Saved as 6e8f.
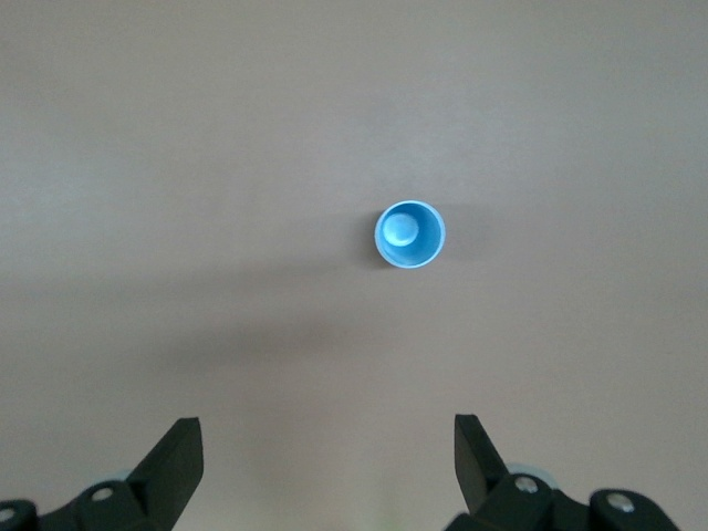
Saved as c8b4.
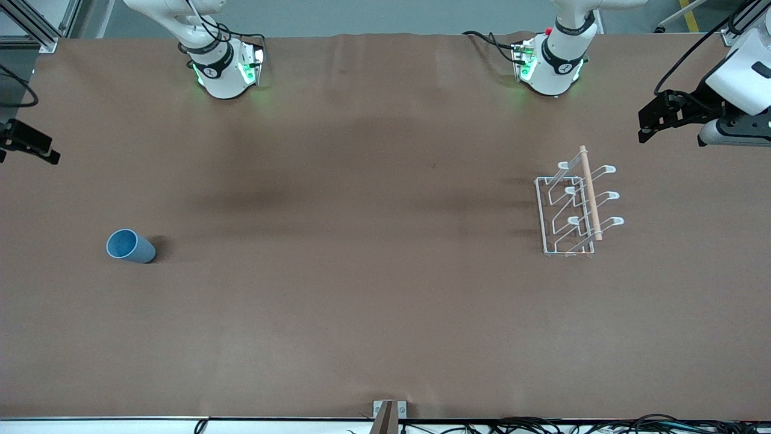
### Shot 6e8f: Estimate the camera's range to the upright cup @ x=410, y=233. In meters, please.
0.595

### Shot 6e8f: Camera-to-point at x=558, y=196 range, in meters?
0.589

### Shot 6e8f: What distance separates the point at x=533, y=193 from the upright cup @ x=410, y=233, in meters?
0.179

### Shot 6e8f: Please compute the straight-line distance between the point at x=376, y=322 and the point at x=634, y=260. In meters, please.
0.376

